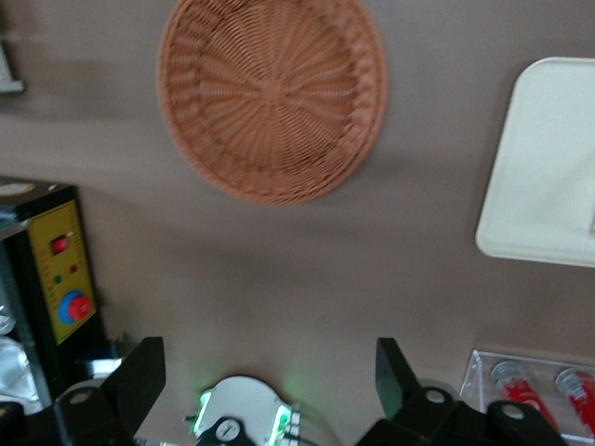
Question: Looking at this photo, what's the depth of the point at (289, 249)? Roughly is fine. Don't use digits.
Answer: fifty-nine centimetres

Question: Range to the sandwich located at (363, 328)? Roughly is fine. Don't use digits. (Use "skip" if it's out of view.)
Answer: skip

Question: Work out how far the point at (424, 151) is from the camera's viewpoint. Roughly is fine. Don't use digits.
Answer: forty-nine centimetres

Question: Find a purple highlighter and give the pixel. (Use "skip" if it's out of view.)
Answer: skip

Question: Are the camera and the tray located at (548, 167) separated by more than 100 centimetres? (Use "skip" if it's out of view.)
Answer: no

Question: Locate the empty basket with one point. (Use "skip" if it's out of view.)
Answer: (271, 93)

